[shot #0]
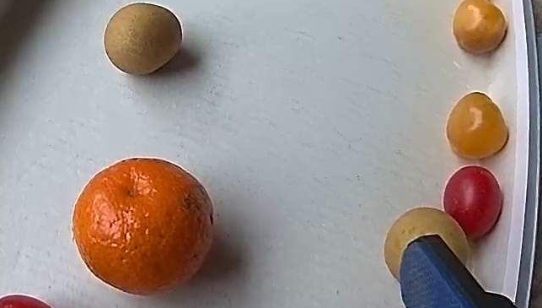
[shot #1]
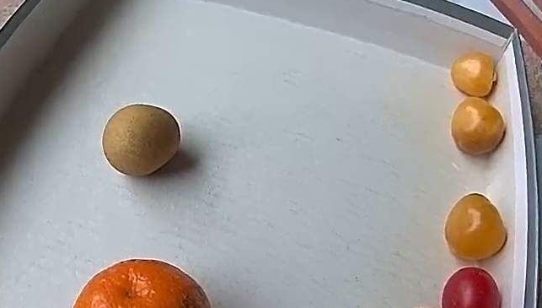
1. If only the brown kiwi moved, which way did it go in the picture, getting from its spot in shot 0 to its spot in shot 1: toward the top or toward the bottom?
toward the bottom
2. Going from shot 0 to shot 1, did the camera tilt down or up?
up
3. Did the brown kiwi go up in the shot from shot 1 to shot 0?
yes
